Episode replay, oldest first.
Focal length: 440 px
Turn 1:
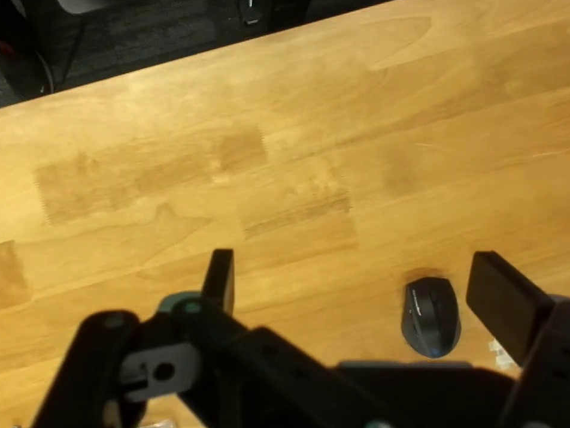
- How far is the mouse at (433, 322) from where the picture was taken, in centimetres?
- 52.5 cm
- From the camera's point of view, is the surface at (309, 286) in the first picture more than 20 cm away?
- yes
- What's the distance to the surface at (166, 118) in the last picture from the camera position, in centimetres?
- 51.7 cm
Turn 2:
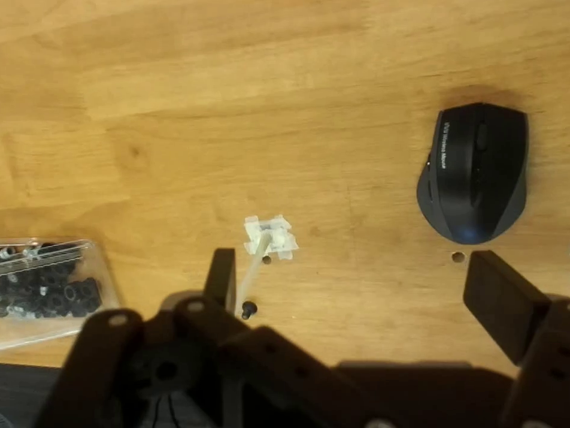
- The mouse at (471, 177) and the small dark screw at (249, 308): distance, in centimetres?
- 23.8 cm
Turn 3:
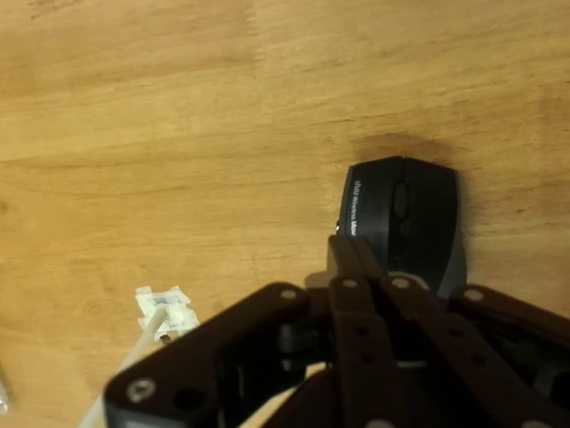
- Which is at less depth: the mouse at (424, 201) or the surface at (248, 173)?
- the mouse at (424, 201)
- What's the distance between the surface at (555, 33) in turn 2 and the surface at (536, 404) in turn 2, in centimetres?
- 27.9 cm
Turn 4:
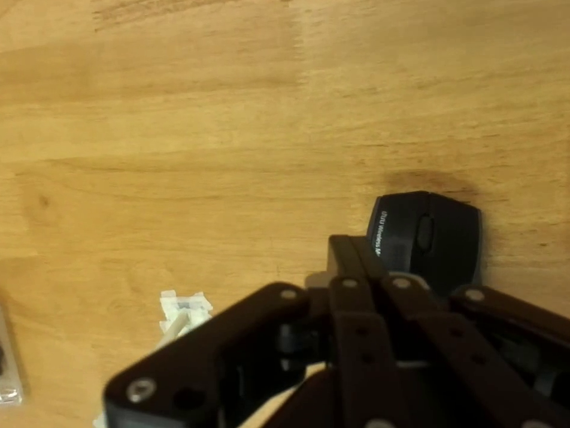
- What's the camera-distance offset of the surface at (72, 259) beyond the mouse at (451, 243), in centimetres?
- 11.3 cm
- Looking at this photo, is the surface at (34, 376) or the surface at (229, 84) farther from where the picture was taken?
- the surface at (34, 376)
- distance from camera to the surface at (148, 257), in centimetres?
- 32.1 cm
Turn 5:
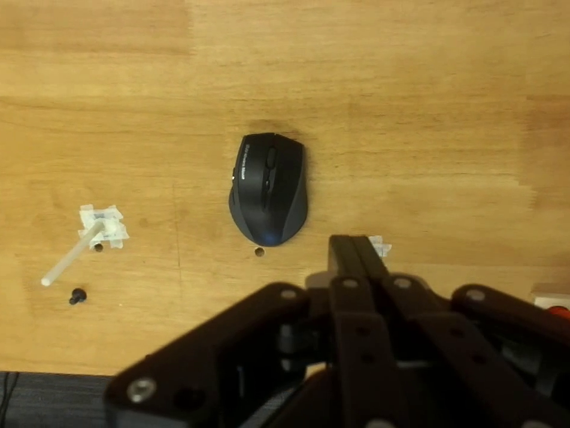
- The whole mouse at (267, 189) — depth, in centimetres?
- 37.0 cm
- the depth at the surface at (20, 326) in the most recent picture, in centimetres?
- 46.4 cm
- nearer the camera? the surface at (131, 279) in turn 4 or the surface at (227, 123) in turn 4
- the surface at (227, 123) in turn 4
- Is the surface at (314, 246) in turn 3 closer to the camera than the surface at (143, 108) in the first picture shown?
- yes
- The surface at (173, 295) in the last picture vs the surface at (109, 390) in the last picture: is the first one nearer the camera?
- no
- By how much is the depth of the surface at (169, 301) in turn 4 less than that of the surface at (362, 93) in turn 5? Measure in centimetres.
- 5.1 cm
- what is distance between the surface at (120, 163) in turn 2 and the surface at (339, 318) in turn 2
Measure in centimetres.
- 24.9 cm
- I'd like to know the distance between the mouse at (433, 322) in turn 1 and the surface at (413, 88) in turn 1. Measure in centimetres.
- 27.9 cm
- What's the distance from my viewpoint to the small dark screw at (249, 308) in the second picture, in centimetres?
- 42.9 cm
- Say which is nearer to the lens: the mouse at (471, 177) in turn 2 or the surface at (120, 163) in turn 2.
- the mouse at (471, 177) in turn 2
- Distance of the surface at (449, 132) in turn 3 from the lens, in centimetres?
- 22.8 cm
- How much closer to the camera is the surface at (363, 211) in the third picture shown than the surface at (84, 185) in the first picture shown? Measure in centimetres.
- 29.8 cm
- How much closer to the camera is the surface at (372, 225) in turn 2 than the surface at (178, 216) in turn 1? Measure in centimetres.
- 16.6 cm
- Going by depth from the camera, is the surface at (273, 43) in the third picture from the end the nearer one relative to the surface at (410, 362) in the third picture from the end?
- no
